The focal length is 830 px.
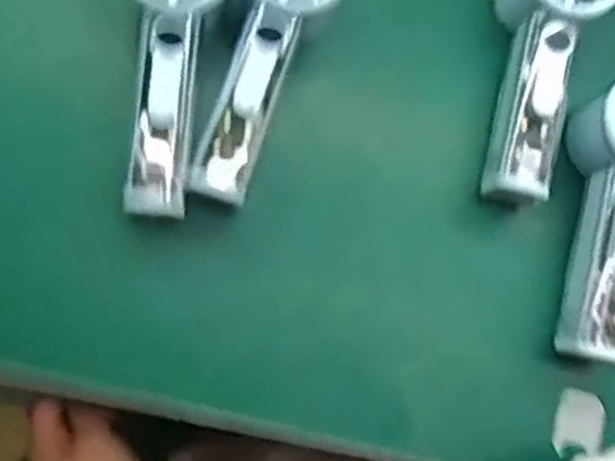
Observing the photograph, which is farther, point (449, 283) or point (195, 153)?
point (449, 283)

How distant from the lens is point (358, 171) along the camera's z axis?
0.466m

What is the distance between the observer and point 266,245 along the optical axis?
454 mm

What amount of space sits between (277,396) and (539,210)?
0.180 metres

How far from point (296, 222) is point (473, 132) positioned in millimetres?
113

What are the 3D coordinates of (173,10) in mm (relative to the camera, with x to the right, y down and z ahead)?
(-66, -109, 408)

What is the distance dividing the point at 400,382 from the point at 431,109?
0.153m

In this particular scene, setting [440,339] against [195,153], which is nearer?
[195,153]

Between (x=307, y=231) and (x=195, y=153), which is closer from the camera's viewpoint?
(x=195, y=153)

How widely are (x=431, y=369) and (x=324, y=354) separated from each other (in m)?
0.059

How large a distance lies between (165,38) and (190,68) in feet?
0.061

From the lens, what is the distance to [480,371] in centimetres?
45.4

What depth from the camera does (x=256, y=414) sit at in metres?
0.435

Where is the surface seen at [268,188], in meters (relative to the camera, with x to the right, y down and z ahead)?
(-0.022, -0.023, 0.457)

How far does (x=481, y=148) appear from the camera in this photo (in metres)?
0.469

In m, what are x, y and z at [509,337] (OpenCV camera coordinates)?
(0.111, 0.059, 0.458)

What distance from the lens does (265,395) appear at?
43.9 cm

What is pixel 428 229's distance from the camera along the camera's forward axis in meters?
0.467

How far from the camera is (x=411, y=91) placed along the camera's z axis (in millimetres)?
470

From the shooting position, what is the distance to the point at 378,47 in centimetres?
47.4

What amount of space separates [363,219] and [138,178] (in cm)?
12.9
